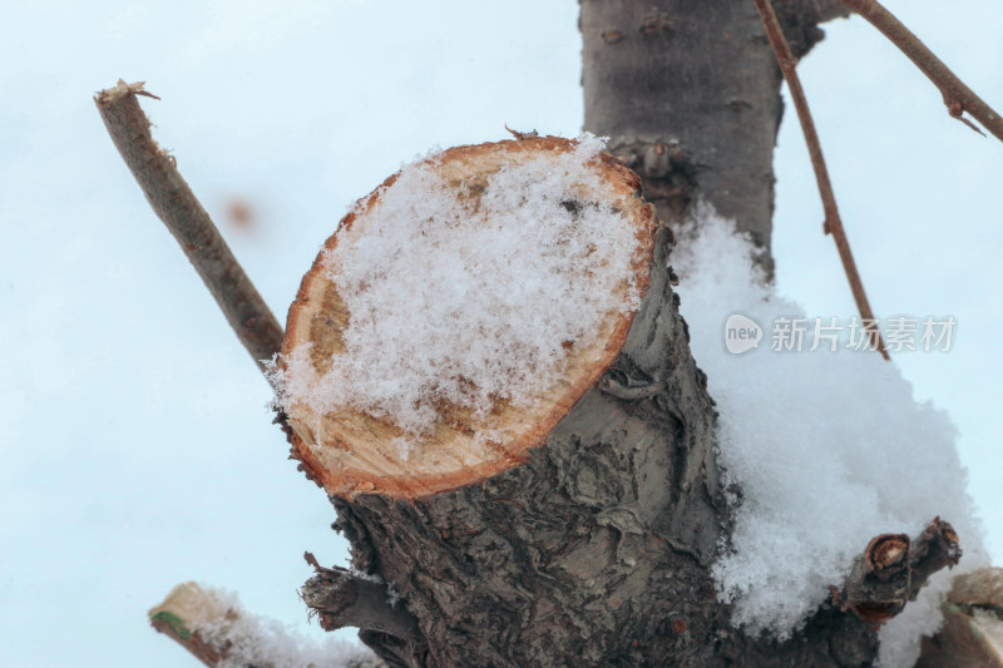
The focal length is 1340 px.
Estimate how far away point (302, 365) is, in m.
0.37
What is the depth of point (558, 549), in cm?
36.3
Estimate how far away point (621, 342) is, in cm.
34.7
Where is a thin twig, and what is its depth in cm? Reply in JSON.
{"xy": [187, 221], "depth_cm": 40.4}
